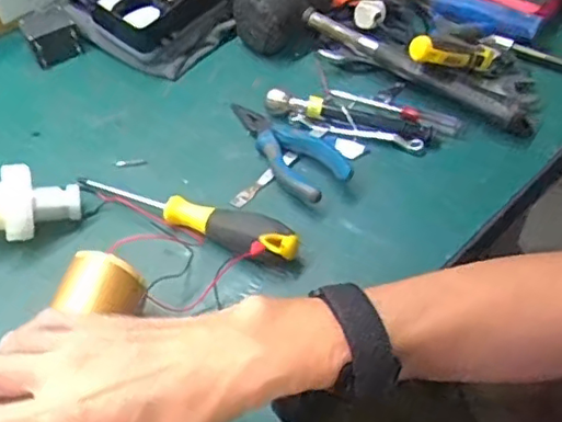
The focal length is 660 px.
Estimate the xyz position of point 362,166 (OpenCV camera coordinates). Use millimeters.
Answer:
(67, -37, 554)

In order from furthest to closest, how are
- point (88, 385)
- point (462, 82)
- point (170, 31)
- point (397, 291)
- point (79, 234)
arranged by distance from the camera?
1. point (170, 31)
2. point (462, 82)
3. point (79, 234)
4. point (397, 291)
5. point (88, 385)

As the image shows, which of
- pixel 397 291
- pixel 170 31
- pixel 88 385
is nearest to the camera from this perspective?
pixel 88 385

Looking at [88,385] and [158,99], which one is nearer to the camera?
[88,385]

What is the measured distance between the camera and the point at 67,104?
64.2 centimetres

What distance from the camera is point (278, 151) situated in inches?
22.68

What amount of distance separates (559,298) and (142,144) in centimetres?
37.9

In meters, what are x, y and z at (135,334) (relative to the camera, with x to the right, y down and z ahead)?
(-0.080, 0.068, 0.358)

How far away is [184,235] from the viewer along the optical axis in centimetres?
52.6

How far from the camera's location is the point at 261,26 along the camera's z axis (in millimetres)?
637

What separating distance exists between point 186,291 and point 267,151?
14.8cm

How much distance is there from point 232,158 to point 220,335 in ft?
0.866

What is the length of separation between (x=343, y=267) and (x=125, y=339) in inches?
8.20

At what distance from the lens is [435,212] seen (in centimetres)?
54.1

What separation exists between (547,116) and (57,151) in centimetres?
43.9

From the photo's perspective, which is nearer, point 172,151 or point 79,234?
point 79,234

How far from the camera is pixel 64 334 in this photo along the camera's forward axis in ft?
1.190

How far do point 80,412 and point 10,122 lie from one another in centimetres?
39.0

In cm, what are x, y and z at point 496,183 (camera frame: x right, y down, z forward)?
(17.9, -2.3, 56.0)

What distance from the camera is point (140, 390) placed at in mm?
330

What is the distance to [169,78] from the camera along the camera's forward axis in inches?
26.11

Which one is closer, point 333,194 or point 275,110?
point 333,194

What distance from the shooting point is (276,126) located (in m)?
0.594
